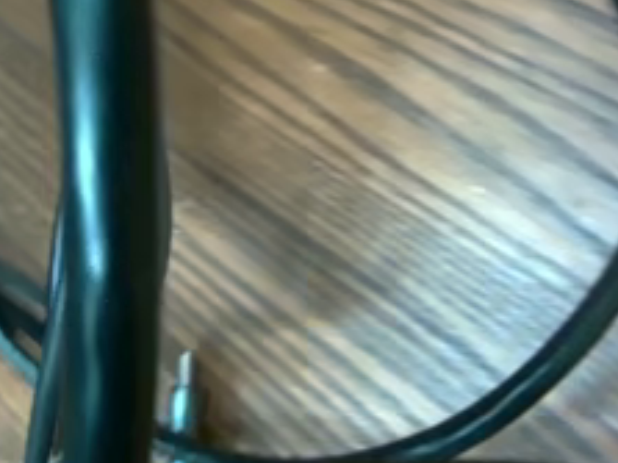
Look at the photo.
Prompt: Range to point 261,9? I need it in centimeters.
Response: 19.7 cm

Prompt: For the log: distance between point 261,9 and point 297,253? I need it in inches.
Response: 2.1 in

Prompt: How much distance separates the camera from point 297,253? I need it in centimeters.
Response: 18.8 cm

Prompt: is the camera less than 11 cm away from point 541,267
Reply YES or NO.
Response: NO

